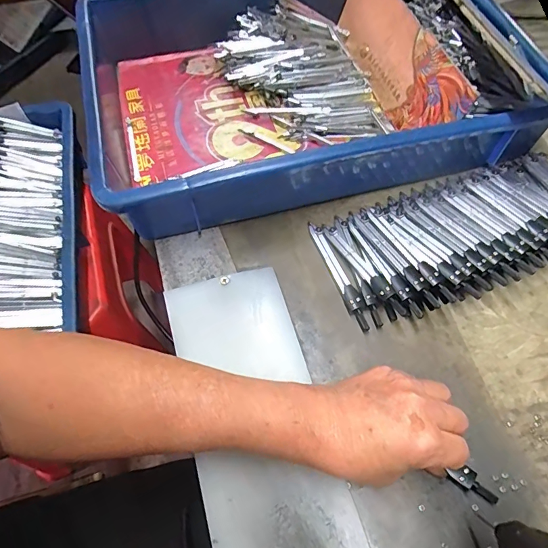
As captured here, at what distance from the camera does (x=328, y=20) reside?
1.574ft

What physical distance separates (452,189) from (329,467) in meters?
0.278

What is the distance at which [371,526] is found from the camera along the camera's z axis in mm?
264

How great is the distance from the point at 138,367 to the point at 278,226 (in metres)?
0.188

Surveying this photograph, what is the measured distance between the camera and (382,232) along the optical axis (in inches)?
13.99

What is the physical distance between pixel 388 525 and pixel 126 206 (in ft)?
0.949

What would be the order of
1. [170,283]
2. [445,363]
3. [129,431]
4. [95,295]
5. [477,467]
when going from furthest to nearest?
[95,295] → [170,283] → [445,363] → [477,467] → [129,431]

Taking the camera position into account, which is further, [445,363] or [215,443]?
[445,363]

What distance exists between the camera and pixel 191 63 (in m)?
0.488

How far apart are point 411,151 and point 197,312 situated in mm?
257

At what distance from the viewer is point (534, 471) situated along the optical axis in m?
0.276

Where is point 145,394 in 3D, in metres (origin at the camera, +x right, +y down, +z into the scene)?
(-0.075, 0.070, 0.245)

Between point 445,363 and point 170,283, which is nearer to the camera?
point 445,363

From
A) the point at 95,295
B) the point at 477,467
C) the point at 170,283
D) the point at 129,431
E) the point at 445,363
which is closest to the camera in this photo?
the point at 129,431

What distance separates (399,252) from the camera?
0.341 meters

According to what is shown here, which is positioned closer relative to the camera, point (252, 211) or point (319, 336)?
point (319, 336)

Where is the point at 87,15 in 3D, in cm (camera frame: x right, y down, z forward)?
(-17.9, -25.0, 42.0)

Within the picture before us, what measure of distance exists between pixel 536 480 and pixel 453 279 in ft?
0.504

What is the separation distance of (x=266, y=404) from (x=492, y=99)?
1.123 ft

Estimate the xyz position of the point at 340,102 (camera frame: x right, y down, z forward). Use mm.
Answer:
(73, -186, 447)

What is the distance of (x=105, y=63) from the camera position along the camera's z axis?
480 millimetres

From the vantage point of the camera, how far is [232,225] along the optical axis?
38.8 centimetres

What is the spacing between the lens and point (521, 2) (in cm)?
53.3
